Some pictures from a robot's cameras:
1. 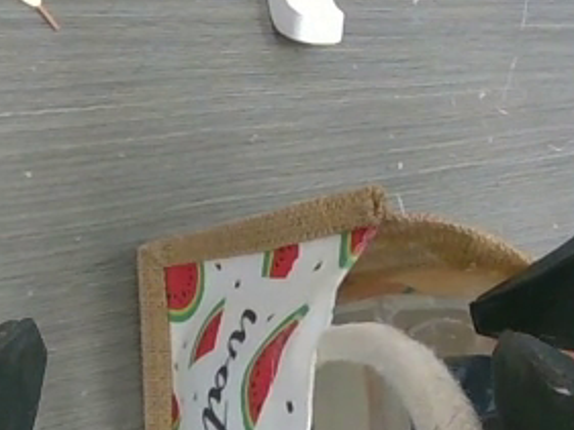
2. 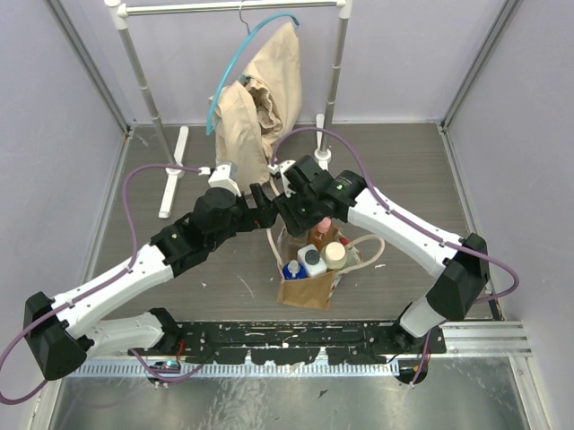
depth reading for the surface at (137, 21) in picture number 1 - 396 mm
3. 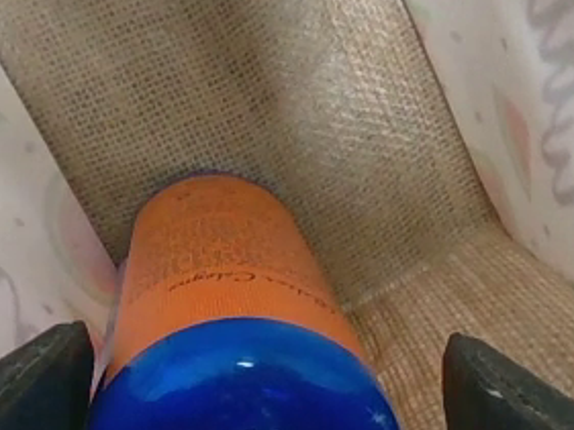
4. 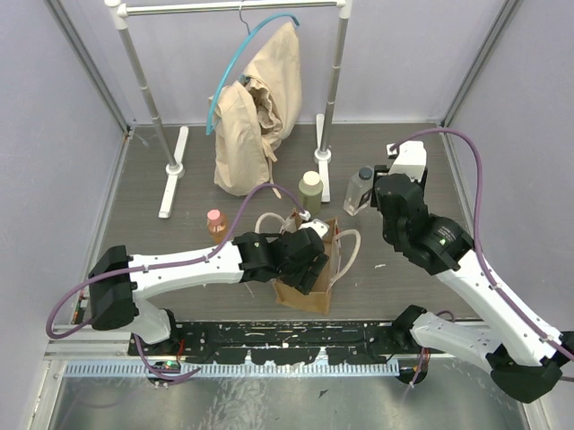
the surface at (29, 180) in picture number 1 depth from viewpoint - 352 mm
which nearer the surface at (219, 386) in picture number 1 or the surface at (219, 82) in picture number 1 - the surface at (219, 386) in picture number 1
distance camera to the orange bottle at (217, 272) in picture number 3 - 155 mm
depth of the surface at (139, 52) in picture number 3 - 240 mm
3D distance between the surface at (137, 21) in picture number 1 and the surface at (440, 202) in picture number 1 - 199 mm
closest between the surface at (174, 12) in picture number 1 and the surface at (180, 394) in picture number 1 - the surface at (180, 394) in picture number 1
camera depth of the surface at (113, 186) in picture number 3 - 250 mm
